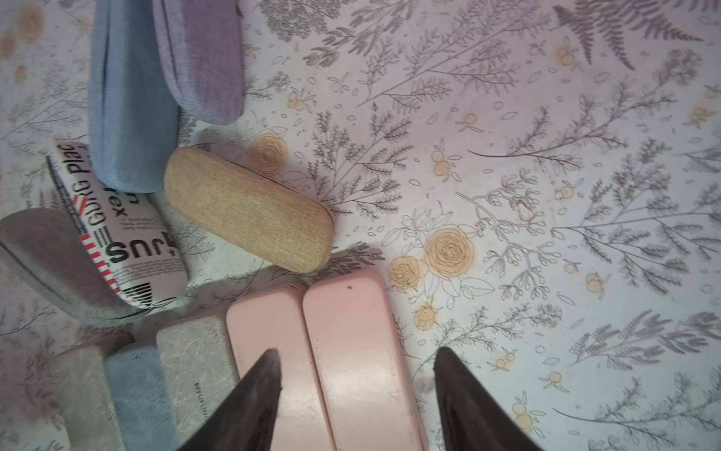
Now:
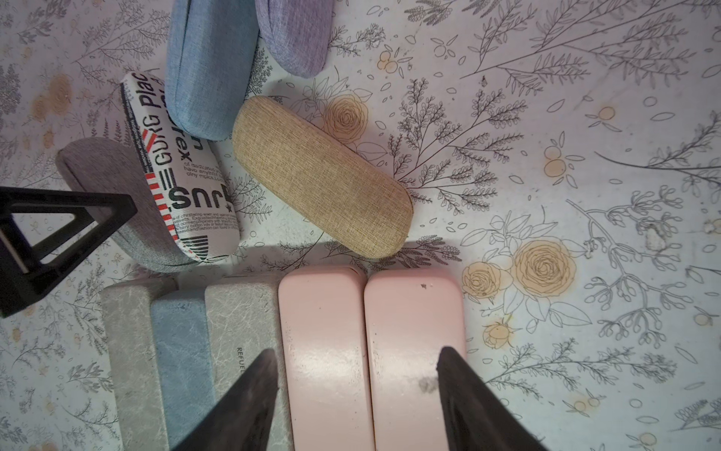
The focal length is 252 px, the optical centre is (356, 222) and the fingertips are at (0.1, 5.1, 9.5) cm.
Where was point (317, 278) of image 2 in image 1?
[258, 301]
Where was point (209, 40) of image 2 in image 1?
[128, 106]
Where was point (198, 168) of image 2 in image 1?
[135, 221]
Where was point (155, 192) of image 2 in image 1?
[91, 251]
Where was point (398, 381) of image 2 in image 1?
[348, 381]
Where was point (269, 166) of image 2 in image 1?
[200, 208]
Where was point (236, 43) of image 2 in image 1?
[156, 104]
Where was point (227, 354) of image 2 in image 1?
[185, 393]
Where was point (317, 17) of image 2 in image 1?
[224, 74]
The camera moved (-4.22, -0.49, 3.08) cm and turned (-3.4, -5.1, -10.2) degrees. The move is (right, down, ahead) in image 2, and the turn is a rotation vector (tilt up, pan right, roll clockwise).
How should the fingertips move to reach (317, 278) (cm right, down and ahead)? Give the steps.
Match in image 1: (258, 301)
Lens distortion: small
With the camera's turn undone = (258, 301) rotated by (3.4, 5.1, 10.2) degrees = (274, 267)
Parallax in x = 274 - 317 = -43 px
Pixels from centre = 274 - 356 = -82 px
Depth = (focal length * move right - pixels from centre * move ahead) / parallax = (252 * (-4.22) - (-82) * 3.08) / (-43) = (-1063.44 - (-252.56)) / (-43) = -810.88 / (-43) = 18.9 cm
Right of the camera ~ -2.9 cm
Down from the camera ~ 3.9 cm
From the fingertips = (right, down, depth) - fingertips = (-2.9, 3.9, 18.9) - (0.1, 5.1, 9.5) = (-3.0, -1.2, 9.4) cm
Would closing now pinch that exact spot? no
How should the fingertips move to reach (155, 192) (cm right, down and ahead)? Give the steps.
Match in image 1: (91, 251)
Lens distortion: small
With the camera's turn undone = (91, 251) rotated by (3.4, 5.1, 10.2) degrees = (135, 193)
Parallax in x = 135 - 155 = -20 px
Pixels from centre = 135 - 356 = -221 px
Depth = (focal length * move right - pixels from centre * move ahead) / parallax = (252 * (-4.22) - (-221) * 3.08) / (-20) = (-1063.44 - (-680.68)) / (-20) = -382.76 / (-20) = 19.1 cm
Right of the camera ~ -15.3 cm
Down from the camera ~ -2.1 cm
From the fingertips = (right, down, depth) - fingertips = (-15.3, -2.1, 19.1) - (0.1, 5.1, 9.5) = (-15.4, -7.2, 9.6) cm
Would closing now pinch that exact spot? no
